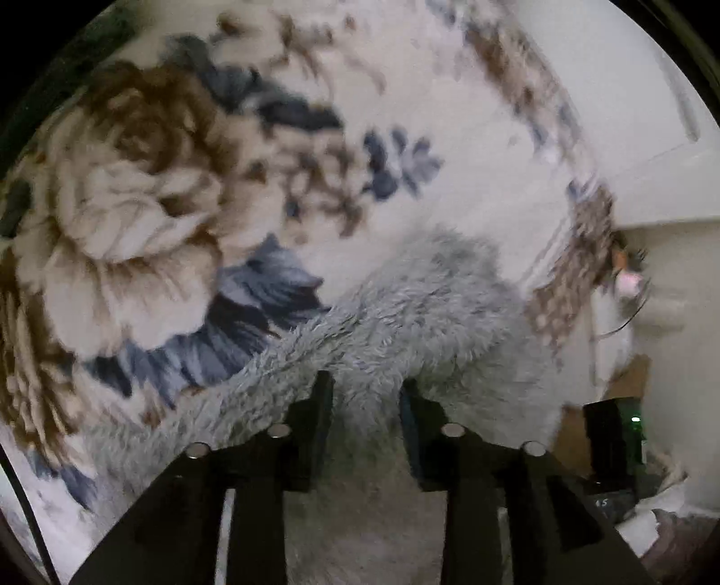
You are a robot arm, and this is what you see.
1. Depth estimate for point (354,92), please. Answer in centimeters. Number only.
15.8
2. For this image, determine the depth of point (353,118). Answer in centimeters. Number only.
16.3
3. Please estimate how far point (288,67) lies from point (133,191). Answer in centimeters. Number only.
13.1
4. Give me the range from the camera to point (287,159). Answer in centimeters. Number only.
15.2
